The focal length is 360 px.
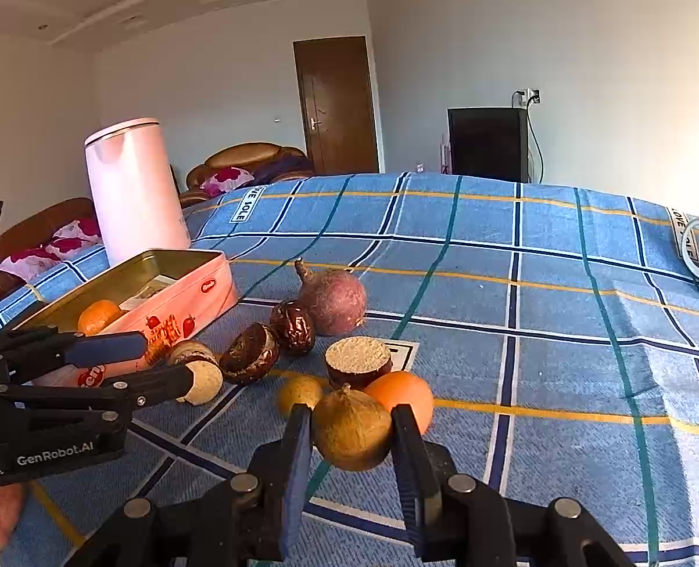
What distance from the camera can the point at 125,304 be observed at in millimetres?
345

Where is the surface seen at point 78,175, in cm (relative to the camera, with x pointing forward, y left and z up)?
(307.1, 306.4, 133.6)

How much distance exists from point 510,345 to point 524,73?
1836 mm

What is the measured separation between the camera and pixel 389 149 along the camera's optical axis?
414.6 centimetres

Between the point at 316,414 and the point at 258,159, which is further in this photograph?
the point at 258,159

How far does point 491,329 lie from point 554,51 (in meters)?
1.66

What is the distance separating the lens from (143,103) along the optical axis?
3514 millimetres

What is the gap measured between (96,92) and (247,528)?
524.6cm

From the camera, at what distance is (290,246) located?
0.43 metres

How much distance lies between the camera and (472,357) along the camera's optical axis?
212mm

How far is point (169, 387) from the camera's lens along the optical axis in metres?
0.16

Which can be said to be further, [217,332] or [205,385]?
[217,332]

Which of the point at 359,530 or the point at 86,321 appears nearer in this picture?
the point at 359,530

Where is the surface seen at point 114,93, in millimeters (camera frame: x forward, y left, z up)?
(3352, 2948, 2530)

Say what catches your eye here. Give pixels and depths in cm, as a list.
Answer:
- tin (205, 294): 28.4 cm
- loose orange (404, 390): 15.3 cm

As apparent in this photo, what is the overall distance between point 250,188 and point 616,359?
1.824ft

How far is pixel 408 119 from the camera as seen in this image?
130.28 inches

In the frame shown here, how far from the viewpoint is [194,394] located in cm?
17.2
